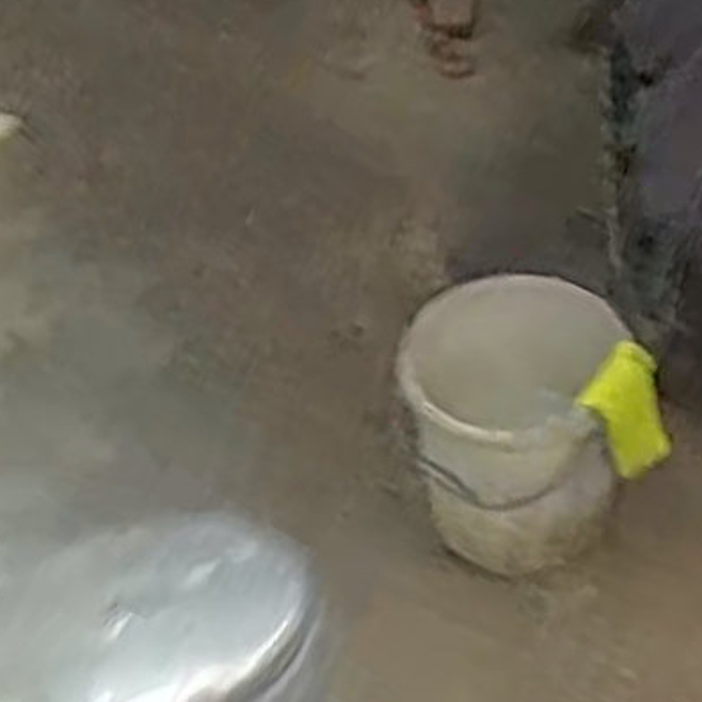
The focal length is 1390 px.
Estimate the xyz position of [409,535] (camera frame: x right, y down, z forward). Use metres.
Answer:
(0.079, 0.248, 1.853)

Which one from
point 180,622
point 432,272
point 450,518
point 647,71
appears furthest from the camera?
point 432,272

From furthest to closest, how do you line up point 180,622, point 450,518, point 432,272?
point 432,272 → point 450,518 → point 180,622

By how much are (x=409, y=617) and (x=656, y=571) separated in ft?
1.120

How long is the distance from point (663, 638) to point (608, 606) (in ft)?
0.278

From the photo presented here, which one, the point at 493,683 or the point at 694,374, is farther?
the point at 493,683

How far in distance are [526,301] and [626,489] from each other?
0.927 feet

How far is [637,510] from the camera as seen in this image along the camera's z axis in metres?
1.807

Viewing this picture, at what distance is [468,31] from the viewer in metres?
2.897

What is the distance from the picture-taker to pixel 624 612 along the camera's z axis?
183.6 cm

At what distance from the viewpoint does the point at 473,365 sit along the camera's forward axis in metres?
1.940

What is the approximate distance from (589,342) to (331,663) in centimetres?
56.9

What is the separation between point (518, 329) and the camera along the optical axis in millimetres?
1903

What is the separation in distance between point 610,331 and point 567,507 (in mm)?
260

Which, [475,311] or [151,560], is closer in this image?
[151,560]

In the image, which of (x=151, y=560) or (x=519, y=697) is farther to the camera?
(x=519, y=697)

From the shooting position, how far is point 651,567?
71.85 inches

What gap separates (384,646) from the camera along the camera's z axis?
1909 mm

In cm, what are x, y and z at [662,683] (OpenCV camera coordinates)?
(41.5, 44.3, 182.9)

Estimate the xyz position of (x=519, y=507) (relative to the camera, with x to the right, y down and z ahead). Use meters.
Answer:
(0.221, 0.204, 1.806)

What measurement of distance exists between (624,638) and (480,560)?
217mm

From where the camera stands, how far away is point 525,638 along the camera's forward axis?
6.163 feet

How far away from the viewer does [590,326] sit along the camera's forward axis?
6.239 ft
